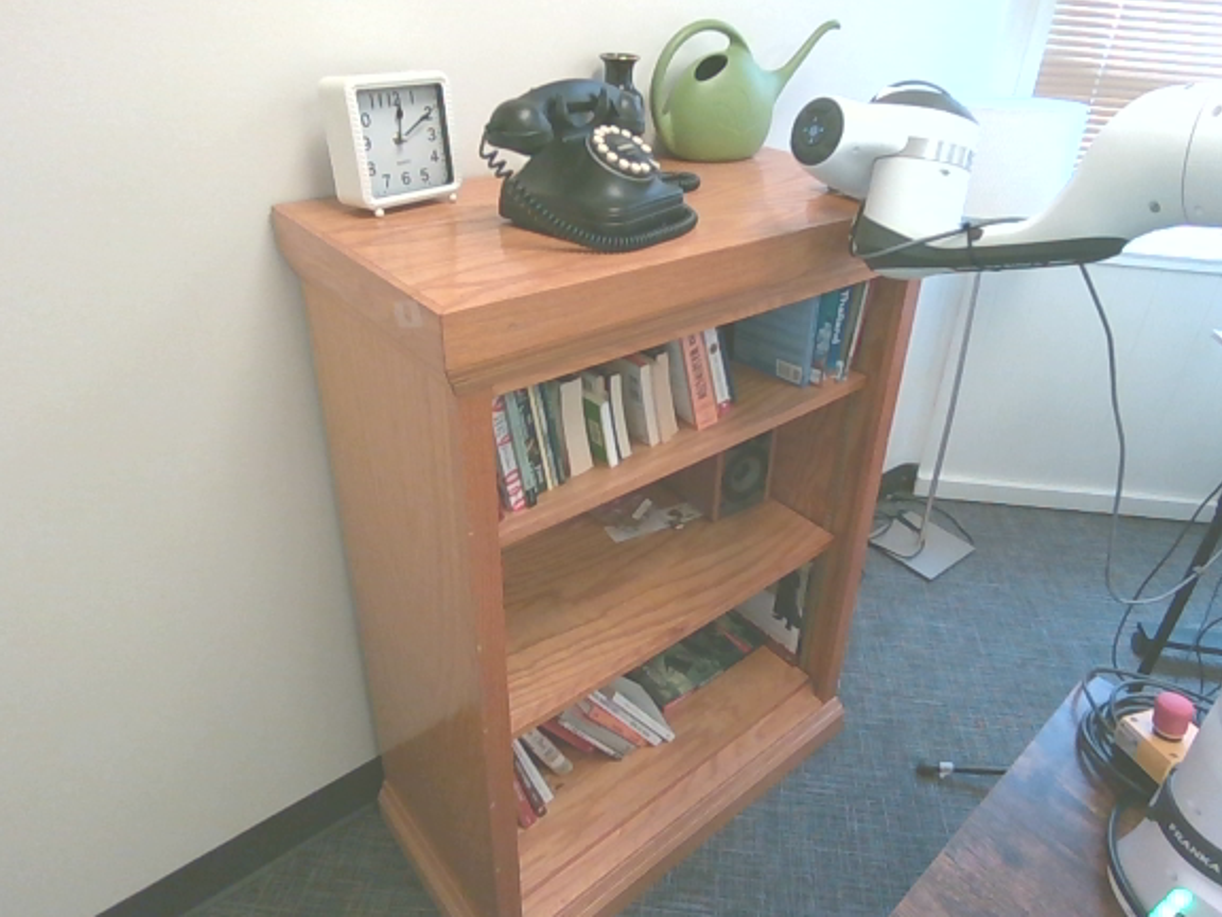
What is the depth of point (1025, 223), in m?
0.757
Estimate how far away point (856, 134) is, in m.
0.837
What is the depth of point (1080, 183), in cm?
70.9
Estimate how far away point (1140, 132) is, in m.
0.668
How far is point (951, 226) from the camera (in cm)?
83.6
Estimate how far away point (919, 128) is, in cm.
82.2
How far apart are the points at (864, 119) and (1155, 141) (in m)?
0.264
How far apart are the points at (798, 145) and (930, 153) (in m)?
0.132
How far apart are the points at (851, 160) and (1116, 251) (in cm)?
26.2
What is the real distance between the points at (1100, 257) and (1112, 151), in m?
0.094
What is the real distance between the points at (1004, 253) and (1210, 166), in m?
0.172
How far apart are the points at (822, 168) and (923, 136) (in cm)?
10.1
